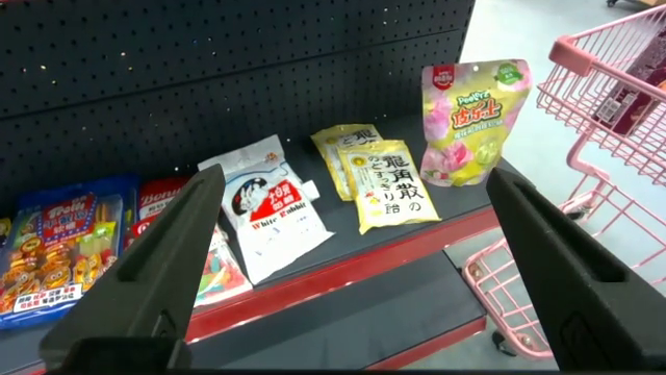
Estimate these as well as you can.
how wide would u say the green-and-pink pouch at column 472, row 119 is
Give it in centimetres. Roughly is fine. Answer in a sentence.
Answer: The green-and-pink pouch at column 472, row 119 is roughly 15 centimetres across.
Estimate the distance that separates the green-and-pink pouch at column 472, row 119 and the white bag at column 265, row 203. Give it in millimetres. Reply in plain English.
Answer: Straight-line distance, the green-and-pink pouch at column 472, row 119 to the white bag at column 265, row 203: 345 millimetres.
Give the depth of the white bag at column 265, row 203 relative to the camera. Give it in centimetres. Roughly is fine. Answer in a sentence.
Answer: From the viewpoint of this photo, the white bag at column 265, row 203 is 52 centimetres away.
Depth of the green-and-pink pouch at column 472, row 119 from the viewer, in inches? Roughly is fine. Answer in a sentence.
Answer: The distance between the lens and the green-and-pink pouch at column 472, row 119 is 21 inches.
